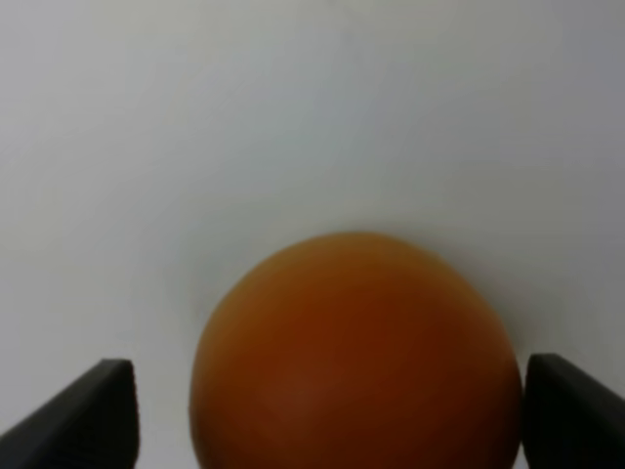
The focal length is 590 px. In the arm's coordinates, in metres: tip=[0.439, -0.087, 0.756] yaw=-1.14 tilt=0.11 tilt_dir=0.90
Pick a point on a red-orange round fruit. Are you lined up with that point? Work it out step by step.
Red-orange round fruit: at (355, 353)
Where the gripper would land: (333, 389)
Error right in the image ≈ 0.003 m
Error up in the image ≈ 0.017 m
Image right, in the arm's axes = (cos(yaw), sin(yaw)) = (cos(-1.14), sin(-1.14)) = (0.418, -0.909)
Image up, in the arm's axes = (-sin(yaw), cos(yaw)) = (0.909, 0.418)
Move = error right × image right + error up × image up = 0.003 × (0.418, -0.909) + 0.017 × (0.909, 0.418) = (0.017, 0.004) m
Goal = tip + move = (0.439, -0.087) + (0.017, 0.004) = (0.456, -0.083) m
Distance to move = √(0.017² + 0.004²) = 0.017 m
Lined up (within 0.02 m)? 0.017 < 0.02, so yes
